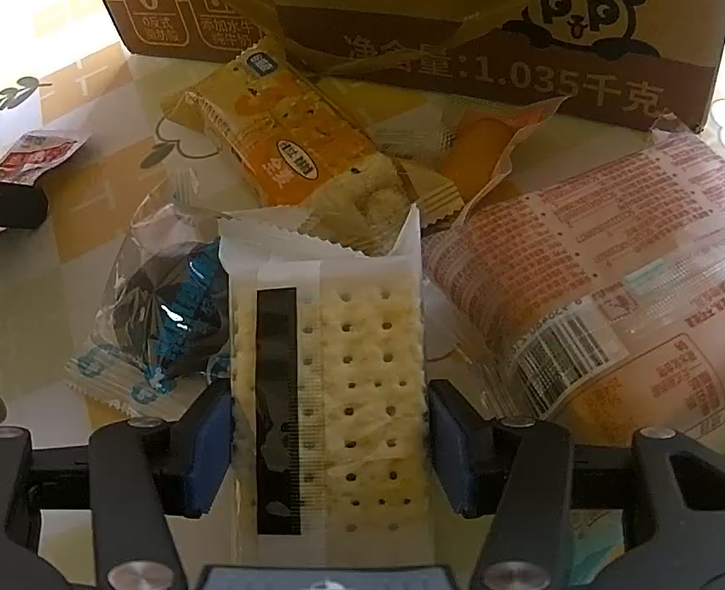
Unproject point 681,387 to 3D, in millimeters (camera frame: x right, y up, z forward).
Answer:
(68, -21, 123)

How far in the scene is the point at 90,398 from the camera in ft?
0.653

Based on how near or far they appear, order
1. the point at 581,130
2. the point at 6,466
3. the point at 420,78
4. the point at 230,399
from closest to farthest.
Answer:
the point at 6,466, the point at 230,399, the point at 581,130, the point at 420,78

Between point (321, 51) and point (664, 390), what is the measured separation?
0.198m

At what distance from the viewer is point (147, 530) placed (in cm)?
6.6

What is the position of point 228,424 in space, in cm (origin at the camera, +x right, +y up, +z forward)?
(-2.6, -2.5, 12.0)

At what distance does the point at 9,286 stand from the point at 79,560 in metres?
0.126

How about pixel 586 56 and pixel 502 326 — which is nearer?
pixel 502 326

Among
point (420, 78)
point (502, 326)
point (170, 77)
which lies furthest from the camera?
point (170, 77)

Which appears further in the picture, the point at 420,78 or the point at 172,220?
the point at 420,78

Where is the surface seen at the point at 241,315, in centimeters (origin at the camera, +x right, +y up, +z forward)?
(-2.7, -0.5, 13.9)

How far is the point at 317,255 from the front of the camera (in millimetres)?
143

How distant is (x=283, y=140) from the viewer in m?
0.207

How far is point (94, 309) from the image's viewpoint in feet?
0.723

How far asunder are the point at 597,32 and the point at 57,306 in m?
0.222

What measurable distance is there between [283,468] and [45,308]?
0.146m

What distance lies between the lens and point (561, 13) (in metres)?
0.197

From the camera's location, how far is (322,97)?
0.735ft

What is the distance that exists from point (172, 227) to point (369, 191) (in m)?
0.060

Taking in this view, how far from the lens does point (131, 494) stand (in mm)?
73

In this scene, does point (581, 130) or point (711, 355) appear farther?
point (581, 130)

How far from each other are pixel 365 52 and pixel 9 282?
177 millimetres

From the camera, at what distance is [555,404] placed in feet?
0.439
